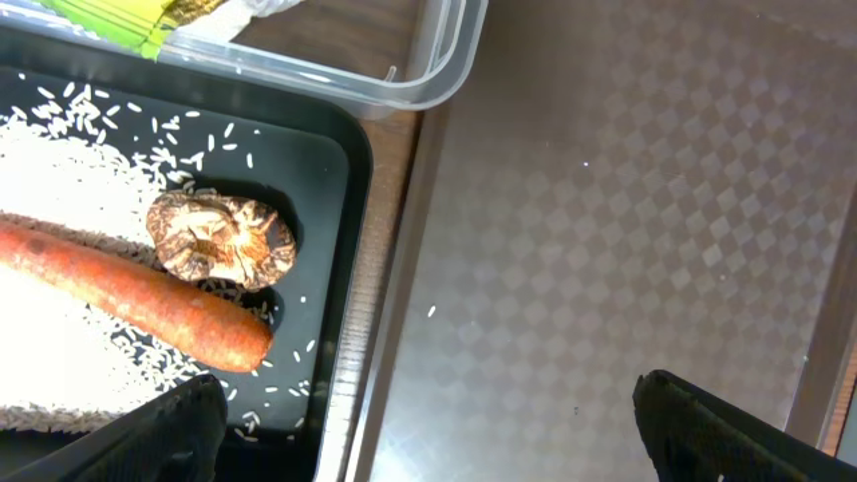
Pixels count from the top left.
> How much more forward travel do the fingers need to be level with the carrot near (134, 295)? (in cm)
The carrot near (134, 295): 8.7 cm.
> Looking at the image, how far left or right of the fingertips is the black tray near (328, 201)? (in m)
0.052 m to the left, roughly.
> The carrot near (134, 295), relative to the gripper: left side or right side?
It's left for the carrot near (134, 295).
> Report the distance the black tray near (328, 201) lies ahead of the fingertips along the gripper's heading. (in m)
0.138 m in the pointing direction.
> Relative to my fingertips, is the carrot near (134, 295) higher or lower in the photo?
The carrot near (134, 295) is higher in the photo.
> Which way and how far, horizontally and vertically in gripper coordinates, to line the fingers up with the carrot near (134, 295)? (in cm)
The gripper should go 12.9 cm to the left and 3.1 cm down.
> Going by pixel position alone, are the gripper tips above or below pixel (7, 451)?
The gripper tips appear above pixel (7, 451) in the photo.
